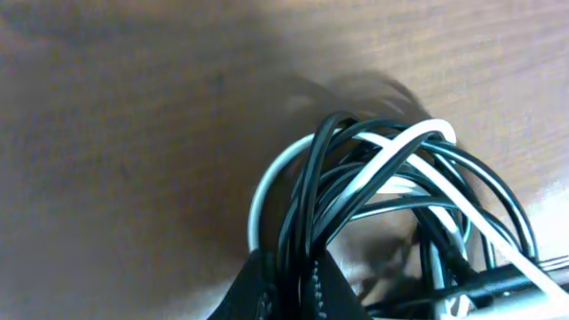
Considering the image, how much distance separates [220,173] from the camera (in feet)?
0.308

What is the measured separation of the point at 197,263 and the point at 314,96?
0.064 m

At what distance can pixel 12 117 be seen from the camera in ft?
0.262

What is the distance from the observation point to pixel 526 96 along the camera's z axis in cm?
12.0

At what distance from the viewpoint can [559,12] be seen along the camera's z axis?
12.1 centimetres

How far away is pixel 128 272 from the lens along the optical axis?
0.296 ft

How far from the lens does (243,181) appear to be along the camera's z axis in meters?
0.096

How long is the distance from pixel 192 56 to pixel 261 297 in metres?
0.067

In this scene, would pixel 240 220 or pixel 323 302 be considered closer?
pixel 323 302

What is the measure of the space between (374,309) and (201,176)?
0.074m

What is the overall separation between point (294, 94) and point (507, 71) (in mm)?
88

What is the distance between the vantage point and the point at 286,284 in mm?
82

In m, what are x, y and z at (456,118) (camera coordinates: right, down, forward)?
(0.064, -0.015, 0.113)

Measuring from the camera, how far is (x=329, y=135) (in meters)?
0.086

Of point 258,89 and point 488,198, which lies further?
point 488,198

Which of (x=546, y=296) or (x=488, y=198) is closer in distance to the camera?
(x=546, y=296)

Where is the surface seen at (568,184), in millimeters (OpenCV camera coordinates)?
(125, 11, 131)

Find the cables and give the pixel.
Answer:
[391,151]
